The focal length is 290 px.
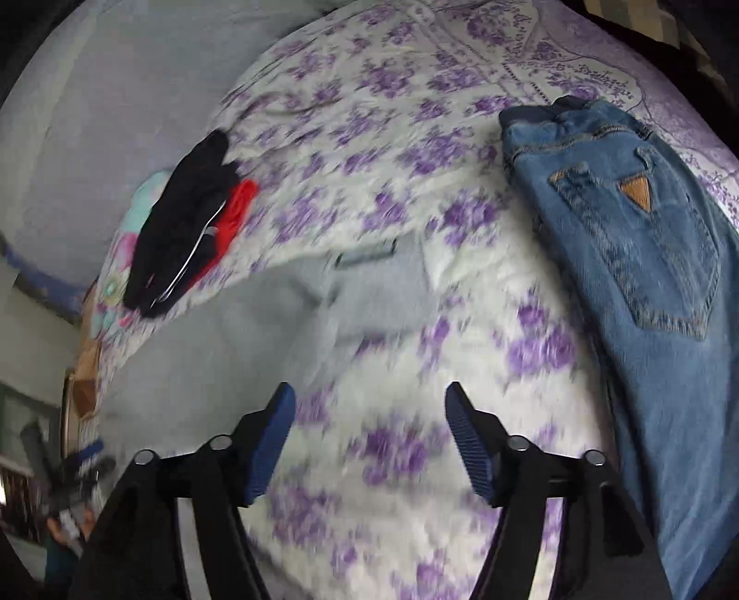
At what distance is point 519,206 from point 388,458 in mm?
184

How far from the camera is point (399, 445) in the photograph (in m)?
0.153

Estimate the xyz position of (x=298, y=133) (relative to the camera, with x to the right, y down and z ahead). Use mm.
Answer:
(-116, -289, 376)

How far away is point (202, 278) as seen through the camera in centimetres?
35.6

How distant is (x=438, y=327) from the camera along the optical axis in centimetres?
16.8

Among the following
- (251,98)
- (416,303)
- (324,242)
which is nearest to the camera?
(416,303)

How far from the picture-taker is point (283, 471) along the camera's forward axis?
183 mm

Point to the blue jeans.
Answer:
[647, 259]

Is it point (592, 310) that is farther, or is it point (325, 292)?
point (325, 292)

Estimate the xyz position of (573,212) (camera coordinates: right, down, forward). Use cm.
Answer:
(11.6, -5.8, 12.5)

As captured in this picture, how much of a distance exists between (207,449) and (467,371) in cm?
13.1

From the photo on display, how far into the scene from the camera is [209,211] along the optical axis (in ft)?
1.002

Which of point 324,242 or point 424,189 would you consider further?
point 324,242

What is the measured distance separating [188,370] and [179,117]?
62.8 centimetres

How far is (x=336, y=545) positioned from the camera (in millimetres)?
141

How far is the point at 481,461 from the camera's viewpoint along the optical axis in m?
0.072

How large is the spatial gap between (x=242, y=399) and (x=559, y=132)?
0.336 m

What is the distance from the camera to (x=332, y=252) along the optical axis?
0.783 ft
